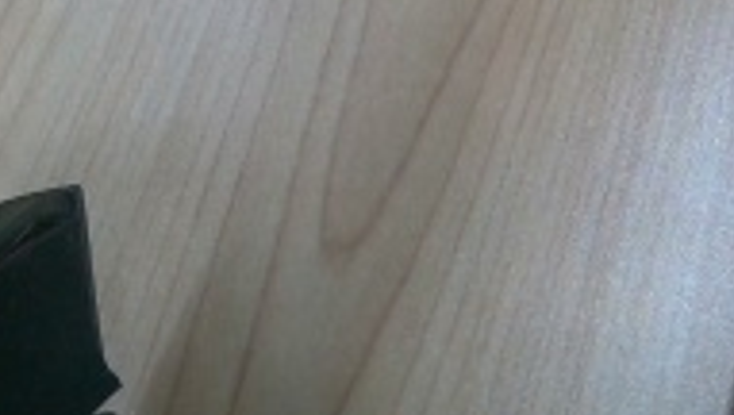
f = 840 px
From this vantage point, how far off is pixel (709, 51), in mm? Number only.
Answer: 118
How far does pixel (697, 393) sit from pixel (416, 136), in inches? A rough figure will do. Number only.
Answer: 2
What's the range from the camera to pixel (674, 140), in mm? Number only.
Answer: 114
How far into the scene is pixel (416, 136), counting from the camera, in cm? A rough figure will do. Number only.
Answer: 12
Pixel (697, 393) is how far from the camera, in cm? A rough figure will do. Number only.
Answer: 10
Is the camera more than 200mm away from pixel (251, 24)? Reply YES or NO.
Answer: NO
